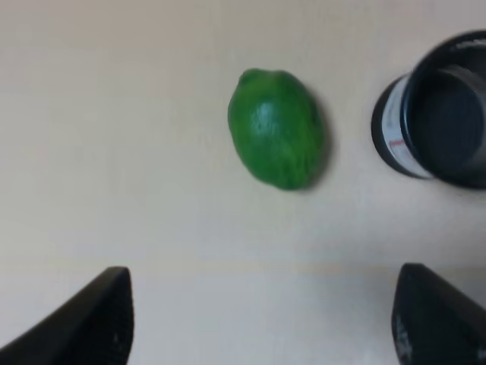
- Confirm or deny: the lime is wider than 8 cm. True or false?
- False.
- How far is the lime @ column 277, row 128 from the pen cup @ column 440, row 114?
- 8.8 cm.
